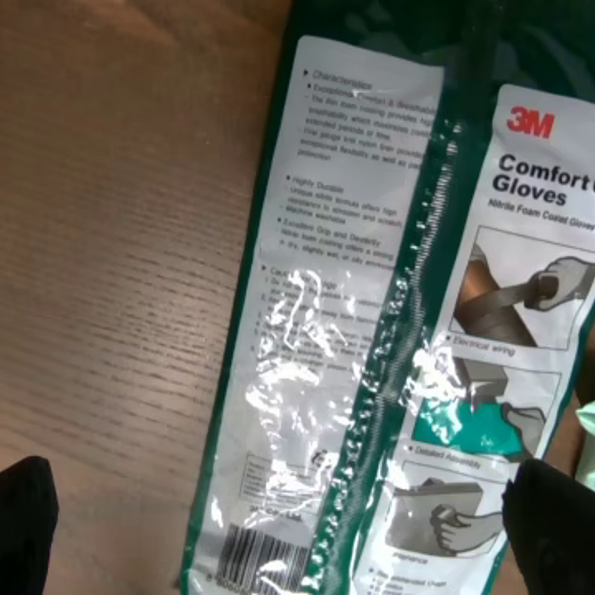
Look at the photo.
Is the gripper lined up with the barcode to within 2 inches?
Nope
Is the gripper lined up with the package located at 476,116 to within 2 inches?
Nope
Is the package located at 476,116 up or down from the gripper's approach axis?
Up
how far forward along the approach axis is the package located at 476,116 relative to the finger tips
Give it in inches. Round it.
Around 5 inches
